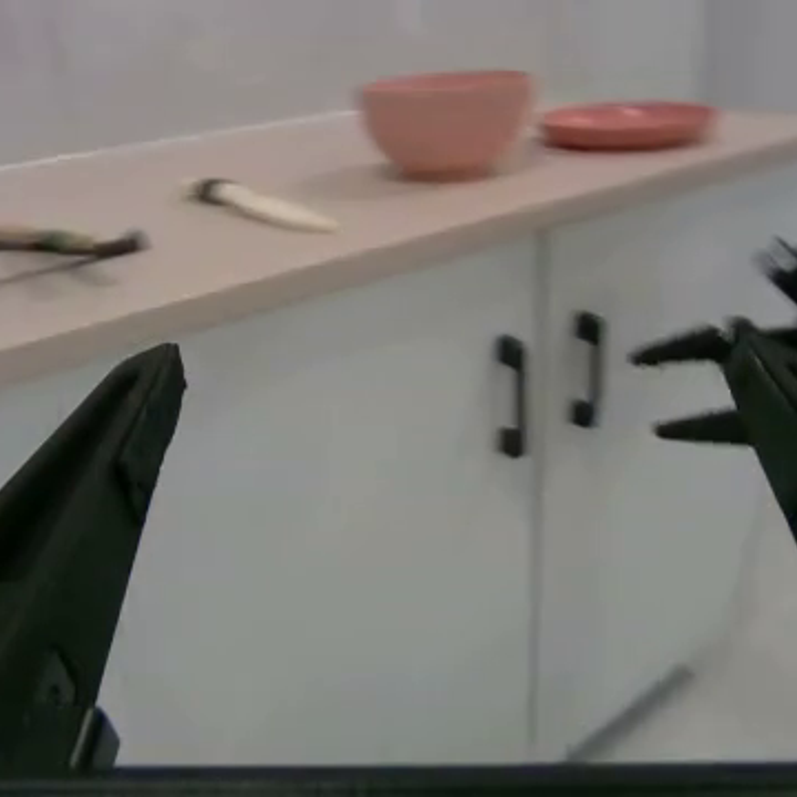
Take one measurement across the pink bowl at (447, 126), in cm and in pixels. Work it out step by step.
Actual size ≈ 12.7 cm
Edges: (367, 131), (522, 122)
Size in pixels = √((522 - 367)² + (131 - 122)²) = 155 px
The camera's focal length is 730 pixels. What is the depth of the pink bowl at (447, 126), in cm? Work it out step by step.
Distance = focal length · actual size / size in pixels = 730 · 12.7 / 155 = 59.8 cm
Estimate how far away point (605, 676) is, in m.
0.843
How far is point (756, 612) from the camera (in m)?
1.060
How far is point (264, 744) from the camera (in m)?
0.561
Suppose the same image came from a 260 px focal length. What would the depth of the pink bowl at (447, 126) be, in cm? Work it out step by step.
Distance = focal length · actual size / size in pixels = 260 · 12.7 / 155 = 21.3 cm
